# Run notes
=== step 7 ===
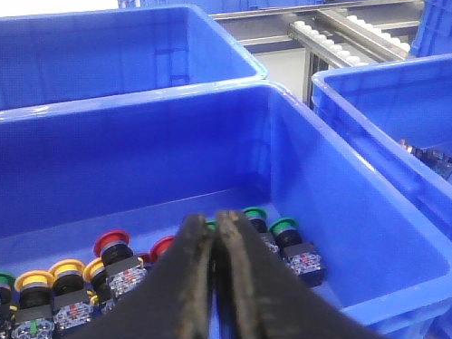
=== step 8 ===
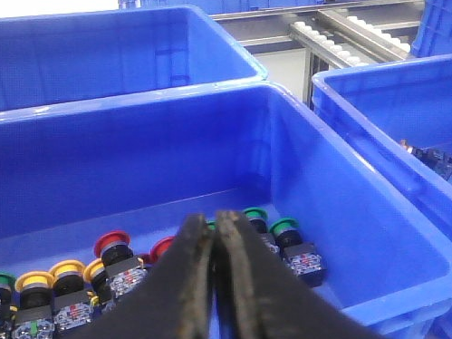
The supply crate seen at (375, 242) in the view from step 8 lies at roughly 404 mm from the camera.
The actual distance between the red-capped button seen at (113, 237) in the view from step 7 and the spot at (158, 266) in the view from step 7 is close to 388 mm.
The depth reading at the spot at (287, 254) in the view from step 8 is 494 mm.
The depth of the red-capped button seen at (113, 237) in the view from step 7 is 464 mm.
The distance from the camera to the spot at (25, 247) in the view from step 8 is 519 mm.
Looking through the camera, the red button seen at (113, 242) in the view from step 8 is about 460 mm away.
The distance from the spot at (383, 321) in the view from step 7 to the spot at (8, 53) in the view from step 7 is 669 mm.
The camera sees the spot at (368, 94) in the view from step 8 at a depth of 603 mm.
